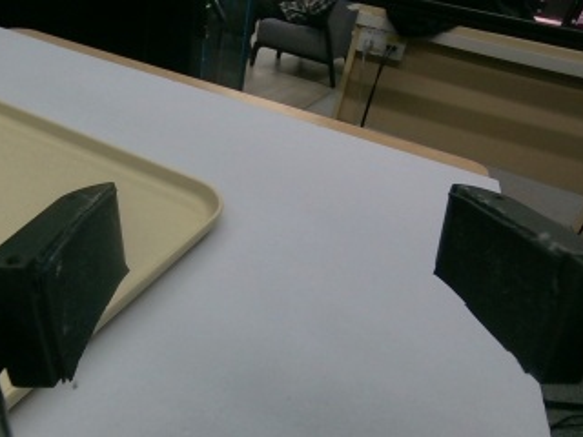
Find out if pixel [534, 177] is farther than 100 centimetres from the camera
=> Yes.
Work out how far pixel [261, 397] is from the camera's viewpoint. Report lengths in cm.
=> 16.7 centimetres.
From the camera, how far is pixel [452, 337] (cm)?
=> 22.0 centimetres.
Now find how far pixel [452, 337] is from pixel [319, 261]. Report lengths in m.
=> 0.085 metres.
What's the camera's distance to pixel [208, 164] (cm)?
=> 33.1 centimetres.
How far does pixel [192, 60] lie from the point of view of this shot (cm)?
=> 165.8 centimetres.
